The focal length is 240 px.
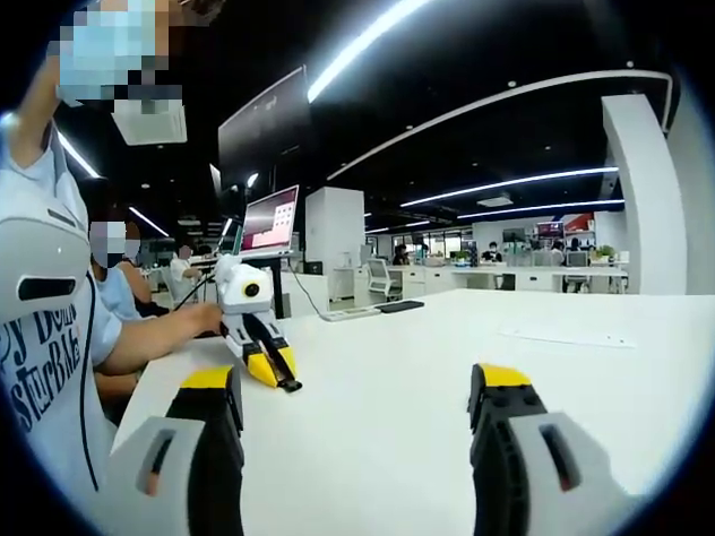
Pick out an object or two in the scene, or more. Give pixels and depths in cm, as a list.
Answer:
- monitor (270, 223): 83.7 cm

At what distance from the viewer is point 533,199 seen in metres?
4.317

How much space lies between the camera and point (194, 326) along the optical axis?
0.316 m

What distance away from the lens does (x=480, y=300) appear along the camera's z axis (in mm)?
699

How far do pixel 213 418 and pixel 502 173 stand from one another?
5.196 meters

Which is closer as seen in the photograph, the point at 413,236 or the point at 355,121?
the point at 355,121

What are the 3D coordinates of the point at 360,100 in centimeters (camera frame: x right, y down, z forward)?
(3.3, -199.3, 230.9)

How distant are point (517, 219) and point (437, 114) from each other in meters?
3.454

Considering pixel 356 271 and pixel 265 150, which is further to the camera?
pixel 356 271

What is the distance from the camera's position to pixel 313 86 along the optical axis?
67.80 inches

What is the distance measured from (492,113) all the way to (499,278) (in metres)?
2.168

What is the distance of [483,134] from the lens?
2.762 metres

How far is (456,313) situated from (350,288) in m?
4.038

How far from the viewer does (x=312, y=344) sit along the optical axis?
40.5 cm

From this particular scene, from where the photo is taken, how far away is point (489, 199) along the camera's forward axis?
467.0cm

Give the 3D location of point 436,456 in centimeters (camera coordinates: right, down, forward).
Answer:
(5.7, 13.8, 12.5)

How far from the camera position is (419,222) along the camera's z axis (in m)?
5.082

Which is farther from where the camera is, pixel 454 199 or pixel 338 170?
pixel 454 199
